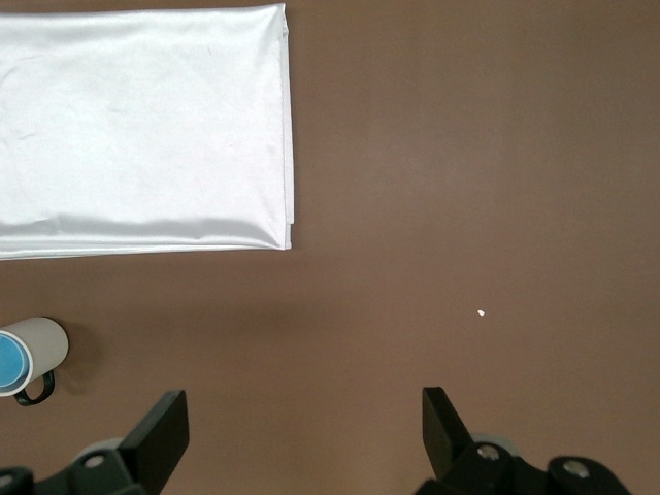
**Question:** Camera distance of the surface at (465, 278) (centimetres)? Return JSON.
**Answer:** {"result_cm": 60.8}

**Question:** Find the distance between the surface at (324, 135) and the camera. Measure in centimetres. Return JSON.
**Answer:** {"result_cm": 59.1}

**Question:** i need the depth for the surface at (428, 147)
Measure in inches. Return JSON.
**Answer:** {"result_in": 23.2}

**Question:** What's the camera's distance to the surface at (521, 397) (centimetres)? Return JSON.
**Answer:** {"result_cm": 62.5}

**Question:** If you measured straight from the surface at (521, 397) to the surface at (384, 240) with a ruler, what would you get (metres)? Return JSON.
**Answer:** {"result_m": 0.331}

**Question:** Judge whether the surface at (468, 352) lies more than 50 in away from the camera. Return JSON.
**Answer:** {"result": false}

